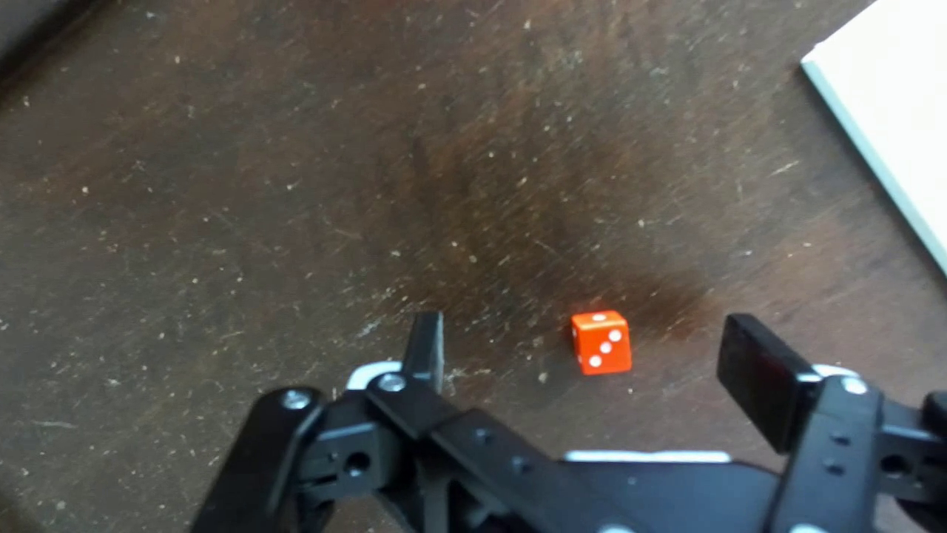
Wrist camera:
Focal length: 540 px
- distance camera to the die: 166 millimetres
- width of the die in scene: 17 millimetres
- the flat white sheet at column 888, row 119 distance to camera: 167 millimetres
